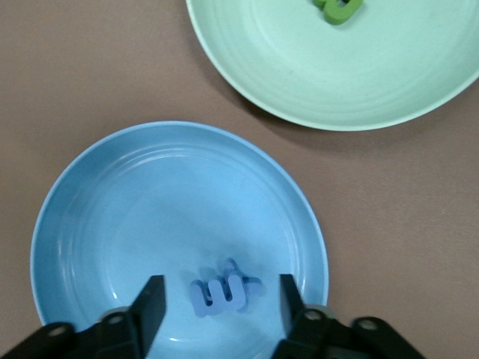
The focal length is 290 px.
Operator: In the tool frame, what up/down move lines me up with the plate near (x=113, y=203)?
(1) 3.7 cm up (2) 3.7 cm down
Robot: 1
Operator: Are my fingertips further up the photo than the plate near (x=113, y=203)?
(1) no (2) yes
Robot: 1
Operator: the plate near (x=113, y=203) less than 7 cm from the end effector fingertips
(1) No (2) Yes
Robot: 1
